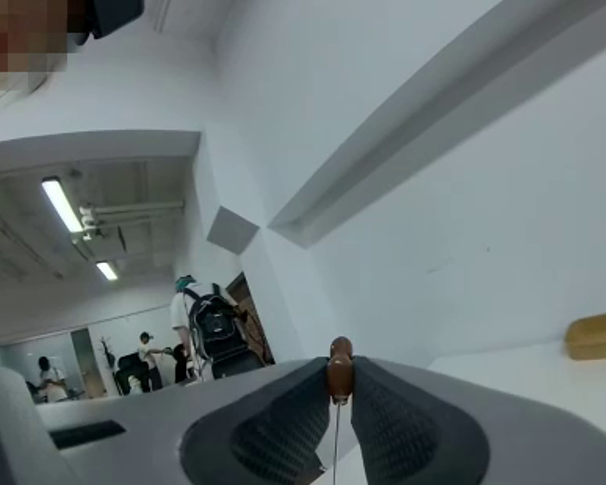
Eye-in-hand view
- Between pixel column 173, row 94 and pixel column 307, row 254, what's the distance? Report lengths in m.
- The distance is about 1.419 m.
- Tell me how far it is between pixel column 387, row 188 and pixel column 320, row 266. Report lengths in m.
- 0.537 m
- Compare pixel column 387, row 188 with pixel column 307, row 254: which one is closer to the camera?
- Pixel column 387, row 188.
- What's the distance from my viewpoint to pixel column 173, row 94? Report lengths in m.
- The depth is 1.399 m.
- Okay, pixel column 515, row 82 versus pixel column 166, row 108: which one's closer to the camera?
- That's pixel column 515, row 82.
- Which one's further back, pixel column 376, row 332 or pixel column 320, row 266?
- Probably pixel column 320, row 266.
